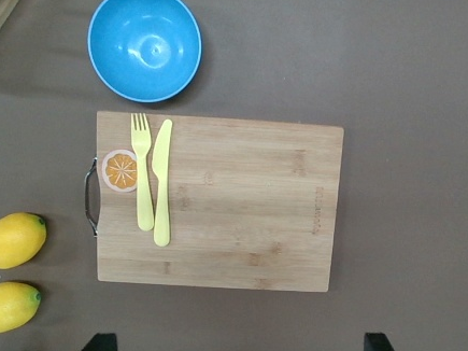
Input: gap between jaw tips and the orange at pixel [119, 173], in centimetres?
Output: 44.4 centimetres away.
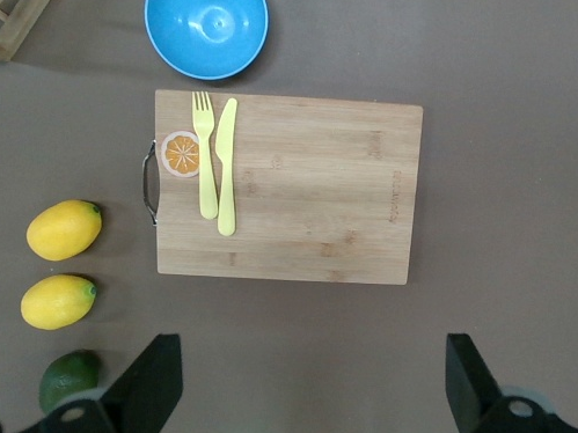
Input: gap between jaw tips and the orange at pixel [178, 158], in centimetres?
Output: 44.4 centimetres away.
